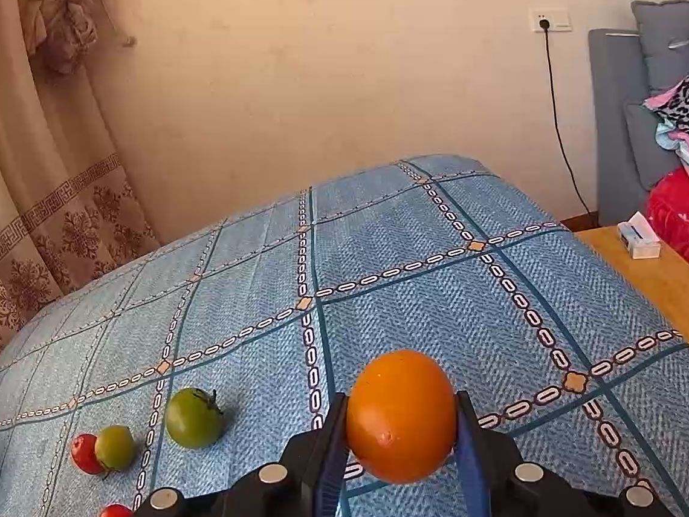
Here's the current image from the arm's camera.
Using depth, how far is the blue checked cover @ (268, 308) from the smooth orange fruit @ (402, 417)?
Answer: 19.0 cm
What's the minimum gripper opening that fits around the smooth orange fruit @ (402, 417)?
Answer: 3.3 cm
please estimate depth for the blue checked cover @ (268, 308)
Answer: 26.2 cm
